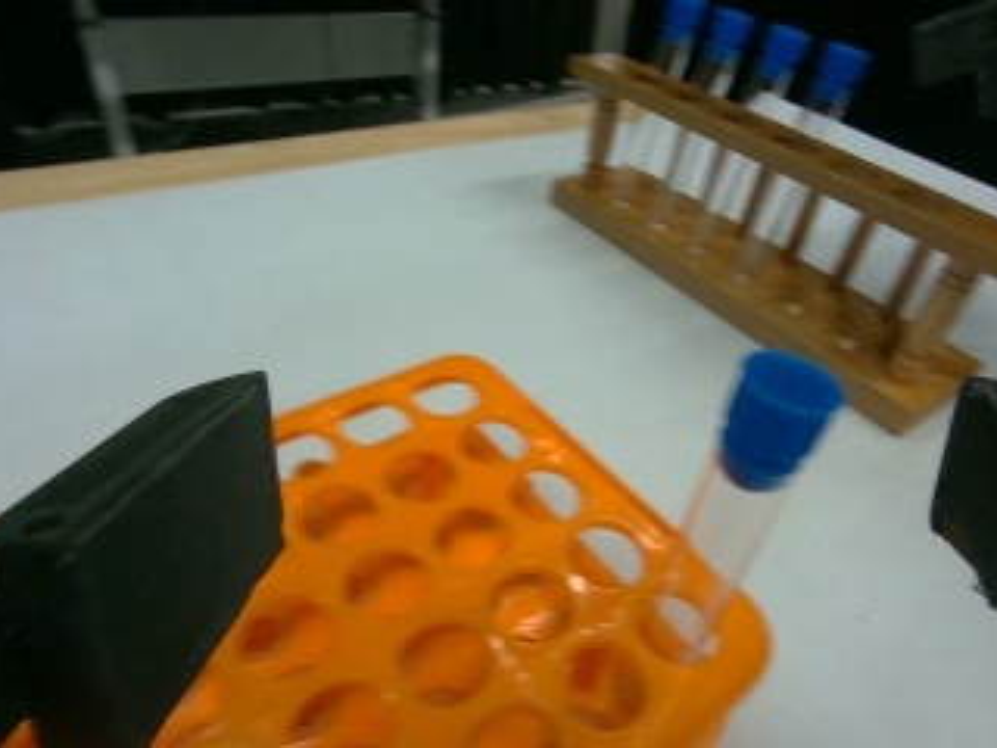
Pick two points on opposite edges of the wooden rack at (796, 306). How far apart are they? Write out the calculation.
Actual span ≈ 9.0 cm
Edge pixels: (733, 323), (815, 138)
Apparent span = √((815 − 733)² + (323 − 138)²) = 202 px
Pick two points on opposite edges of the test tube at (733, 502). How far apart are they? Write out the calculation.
Actual span ≈ 1.5 cm
Edge pixels: (698, 483), (775, 526)
Apparent span = √((775 − 698)² + (526 − 483)²) = 88 px
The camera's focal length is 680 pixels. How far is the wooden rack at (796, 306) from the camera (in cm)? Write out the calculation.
Distance from the camera = focal length × actual span / apparent span = 680 × 9.0 / 202 = 30.3 cm
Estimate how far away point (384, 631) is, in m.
0.137
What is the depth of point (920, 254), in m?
0.301
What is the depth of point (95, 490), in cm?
6.0
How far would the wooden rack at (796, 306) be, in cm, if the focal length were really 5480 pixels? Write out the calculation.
Distance from the camera = focal length × actual span / apparent span = 5480 × 9.0 / 202 = 244.2 cm
